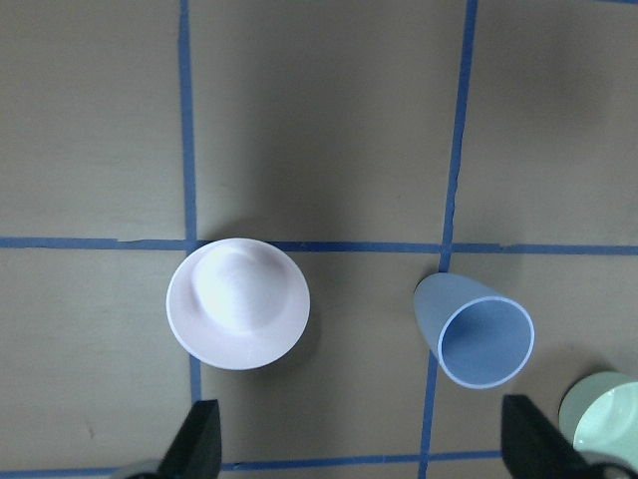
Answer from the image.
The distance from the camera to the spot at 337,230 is 467 mm.
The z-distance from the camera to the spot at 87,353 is 471 mm.
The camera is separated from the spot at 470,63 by 444 mm.
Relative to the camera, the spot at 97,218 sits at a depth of 441 mm.
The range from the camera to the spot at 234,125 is 434 mm.
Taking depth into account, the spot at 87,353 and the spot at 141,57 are 297 mm apart.
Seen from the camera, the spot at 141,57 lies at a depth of 412 mm.
